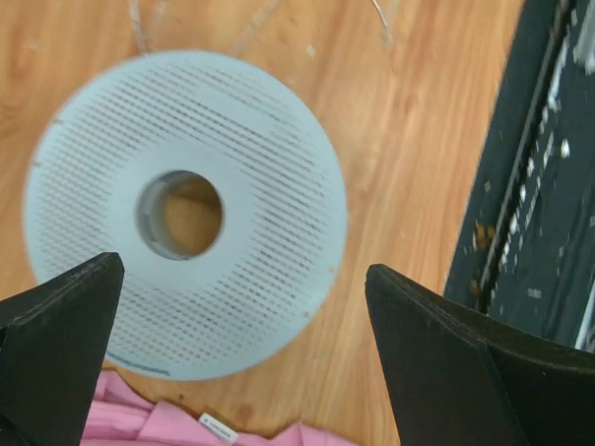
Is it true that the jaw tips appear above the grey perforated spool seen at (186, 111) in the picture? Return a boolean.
False
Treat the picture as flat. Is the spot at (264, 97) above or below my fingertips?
Above
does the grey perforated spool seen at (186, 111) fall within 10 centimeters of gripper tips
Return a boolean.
False
